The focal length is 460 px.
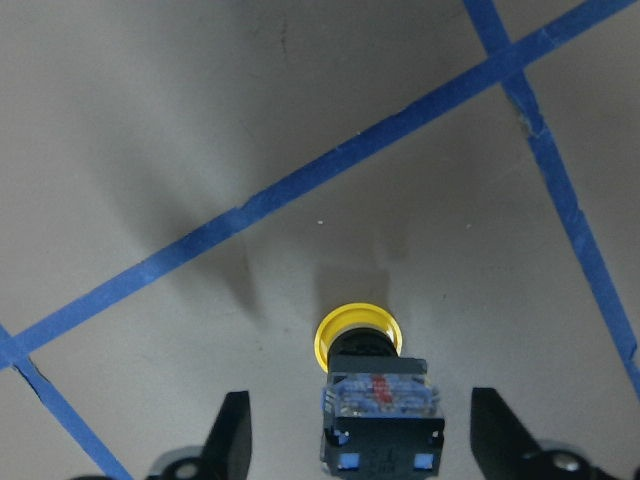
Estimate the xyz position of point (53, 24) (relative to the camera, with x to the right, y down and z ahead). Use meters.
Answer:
(-0.097, -0.078, 0.166)

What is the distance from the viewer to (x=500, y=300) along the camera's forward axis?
205 millimetres

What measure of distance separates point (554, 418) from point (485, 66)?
167 mm

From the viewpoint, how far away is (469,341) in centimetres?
21.0

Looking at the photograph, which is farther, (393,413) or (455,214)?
(455,214)

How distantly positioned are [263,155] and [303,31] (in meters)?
0.05

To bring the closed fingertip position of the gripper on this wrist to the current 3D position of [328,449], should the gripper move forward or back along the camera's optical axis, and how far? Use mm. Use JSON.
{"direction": "back", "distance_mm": 23}

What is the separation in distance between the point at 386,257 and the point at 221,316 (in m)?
0.07

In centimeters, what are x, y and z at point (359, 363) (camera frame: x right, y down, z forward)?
(1.3, 4.2, 16.2)

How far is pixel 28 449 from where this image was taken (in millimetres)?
212

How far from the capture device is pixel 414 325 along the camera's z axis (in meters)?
0.21

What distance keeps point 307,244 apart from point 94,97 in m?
0.10

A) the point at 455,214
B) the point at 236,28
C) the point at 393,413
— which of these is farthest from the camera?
the point at 455,214

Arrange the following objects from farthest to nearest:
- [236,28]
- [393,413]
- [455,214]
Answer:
[455,214] → [236,28] → [393,413]

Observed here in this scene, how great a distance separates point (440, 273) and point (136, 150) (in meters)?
0.13

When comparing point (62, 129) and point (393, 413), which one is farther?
point (62, 129)

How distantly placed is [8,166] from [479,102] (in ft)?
0.60

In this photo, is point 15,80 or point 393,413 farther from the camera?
point 15,80

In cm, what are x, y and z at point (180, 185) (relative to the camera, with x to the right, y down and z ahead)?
(-5.6, -2.2, 18.4)

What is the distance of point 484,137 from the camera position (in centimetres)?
18.5

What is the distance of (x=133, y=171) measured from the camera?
181 millimetres

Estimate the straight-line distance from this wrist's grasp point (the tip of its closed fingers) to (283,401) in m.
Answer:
0.06

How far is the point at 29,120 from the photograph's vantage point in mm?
174

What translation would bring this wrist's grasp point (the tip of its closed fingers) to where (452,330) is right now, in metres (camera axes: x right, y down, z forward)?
(0.046, -0.018, 0.047)

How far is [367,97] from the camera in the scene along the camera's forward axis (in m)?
0.18

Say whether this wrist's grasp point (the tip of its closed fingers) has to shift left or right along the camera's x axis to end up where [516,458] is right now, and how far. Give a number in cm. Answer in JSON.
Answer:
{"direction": "right", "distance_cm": 3.3}

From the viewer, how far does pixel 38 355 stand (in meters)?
0.20
